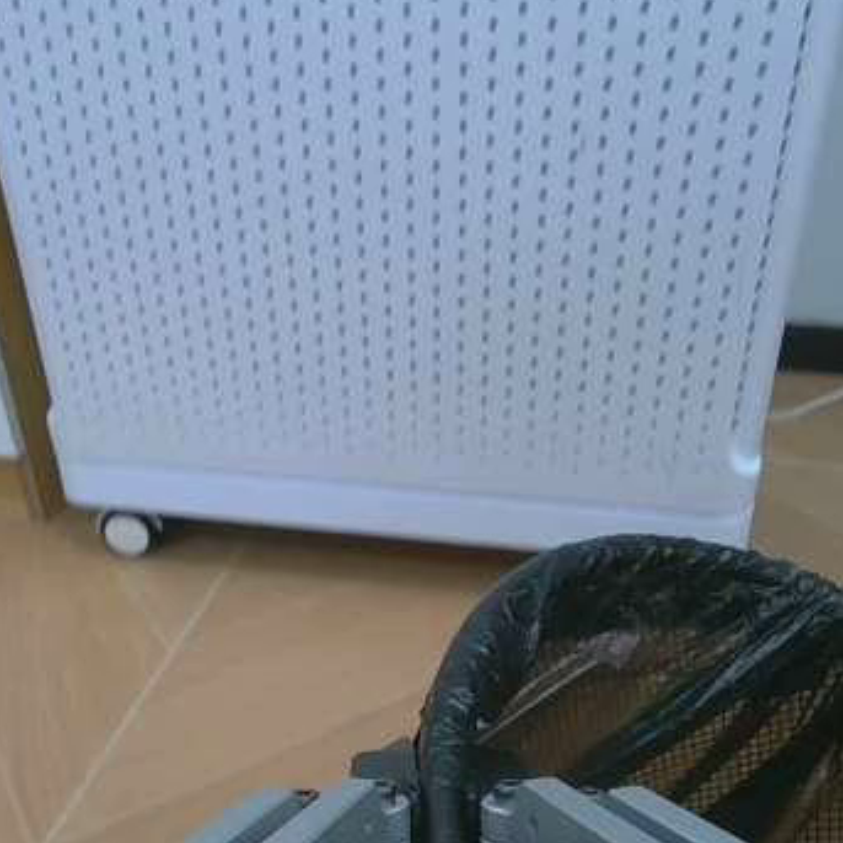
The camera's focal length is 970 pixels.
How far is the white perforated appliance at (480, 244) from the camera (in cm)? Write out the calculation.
True size ≈ 54.1 cm
Edge pixels: (18, 244), (795, 244)
Apparent size = 795 − 18 = 777 px
Depth = focal length × true size ÷ apparent size = 970 × 54.1 ÷ 777 = 67.5 cm
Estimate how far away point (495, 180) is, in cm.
61.2
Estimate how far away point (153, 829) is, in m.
0.60
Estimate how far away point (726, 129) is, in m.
0.57
